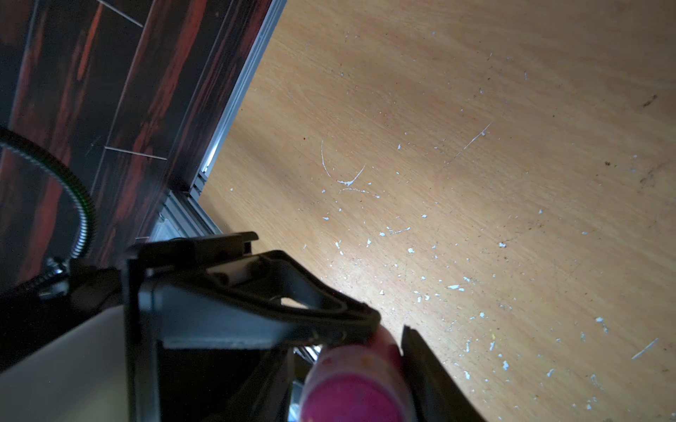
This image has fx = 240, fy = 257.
Operator: Need to know the nearer one: the lid at x=354, y=394 or the spot at pixel x=584, y=23.
Robot: The lid at x=354, y=394.
Operator: Less than 100 cm from the camera: is that where the spot at pixel x=120, y=186 is? True or false?
Robot: True.
Operator: Could you tell me how far apart the spot at pixel x=584, y=23 and the lid at x=354, y=394 really are?
Robot: 43.0 cm.
